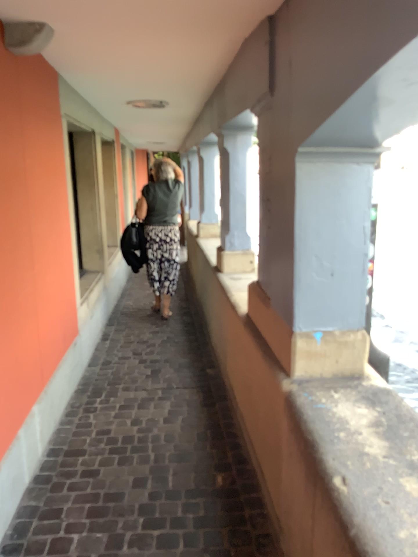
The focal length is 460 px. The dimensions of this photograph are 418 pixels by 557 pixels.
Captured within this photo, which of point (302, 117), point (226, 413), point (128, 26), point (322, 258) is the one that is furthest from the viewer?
point (226, 413)

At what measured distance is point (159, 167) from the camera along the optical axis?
452cm

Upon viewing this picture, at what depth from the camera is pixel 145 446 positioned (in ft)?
8.22

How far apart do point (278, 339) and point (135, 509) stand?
99 centimetres

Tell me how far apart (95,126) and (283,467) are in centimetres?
364

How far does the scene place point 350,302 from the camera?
5.79 feet

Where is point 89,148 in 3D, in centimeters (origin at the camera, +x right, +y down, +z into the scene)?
(-116, -122, 451)

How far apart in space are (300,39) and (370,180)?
562mm

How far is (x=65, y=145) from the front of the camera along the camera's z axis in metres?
3.21

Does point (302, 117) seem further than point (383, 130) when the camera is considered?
Yes

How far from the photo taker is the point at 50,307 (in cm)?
267

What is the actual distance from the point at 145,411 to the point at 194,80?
2259 millimetres

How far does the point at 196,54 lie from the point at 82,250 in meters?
2.41

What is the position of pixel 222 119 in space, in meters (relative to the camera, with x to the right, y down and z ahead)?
(0.10, -1.12, 3.37)

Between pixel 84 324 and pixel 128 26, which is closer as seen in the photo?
pixel 128 26

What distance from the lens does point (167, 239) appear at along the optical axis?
4.65 m

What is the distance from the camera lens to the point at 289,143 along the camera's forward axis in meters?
1.73

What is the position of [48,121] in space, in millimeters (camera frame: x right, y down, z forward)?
(-936, -880, 2691)

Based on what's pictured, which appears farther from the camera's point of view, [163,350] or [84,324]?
[163,350]

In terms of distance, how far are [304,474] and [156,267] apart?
3.47m

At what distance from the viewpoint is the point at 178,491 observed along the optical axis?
84.4 inches

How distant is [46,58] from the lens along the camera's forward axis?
2586 mm

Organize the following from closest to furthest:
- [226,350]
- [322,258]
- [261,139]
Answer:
[322,258] → [261,139] → [226,350]
